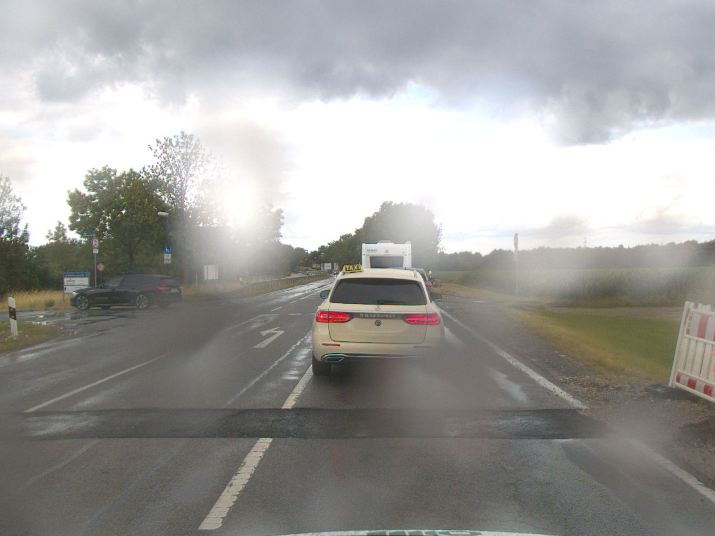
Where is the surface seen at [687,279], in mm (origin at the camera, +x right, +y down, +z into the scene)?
(18147, 609, 39005)

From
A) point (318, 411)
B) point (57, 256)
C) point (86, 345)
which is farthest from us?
point (57, 256)

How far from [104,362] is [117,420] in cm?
542

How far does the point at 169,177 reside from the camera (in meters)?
55.4

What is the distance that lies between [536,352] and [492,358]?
2057mm

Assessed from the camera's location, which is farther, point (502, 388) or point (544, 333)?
point (544, 333)

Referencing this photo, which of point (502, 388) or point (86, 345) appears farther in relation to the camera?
point (86, 345)

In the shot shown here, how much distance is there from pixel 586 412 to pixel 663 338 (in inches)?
538

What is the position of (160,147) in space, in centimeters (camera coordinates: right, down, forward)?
(-1541, -901, 5712)

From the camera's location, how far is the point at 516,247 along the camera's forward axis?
2886 cm

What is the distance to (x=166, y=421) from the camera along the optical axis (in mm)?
7297

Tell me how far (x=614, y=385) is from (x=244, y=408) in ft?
15.7

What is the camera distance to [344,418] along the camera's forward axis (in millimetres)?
9006

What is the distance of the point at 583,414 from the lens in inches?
295

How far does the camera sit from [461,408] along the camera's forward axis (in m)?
7.96

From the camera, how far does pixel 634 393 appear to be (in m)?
8.66

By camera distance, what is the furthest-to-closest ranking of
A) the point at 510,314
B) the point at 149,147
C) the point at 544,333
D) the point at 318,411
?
the point at 149,147 > the point at 510,314 > the point at 544,333 > the point at 318,411

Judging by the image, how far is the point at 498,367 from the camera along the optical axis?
11261 millimetres

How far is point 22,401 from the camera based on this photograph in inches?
348

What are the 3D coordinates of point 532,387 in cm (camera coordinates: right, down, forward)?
(229, 148, 934)

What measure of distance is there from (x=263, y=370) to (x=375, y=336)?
251cm

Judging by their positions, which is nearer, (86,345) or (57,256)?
(86,345)

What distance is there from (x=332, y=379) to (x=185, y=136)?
5046cm
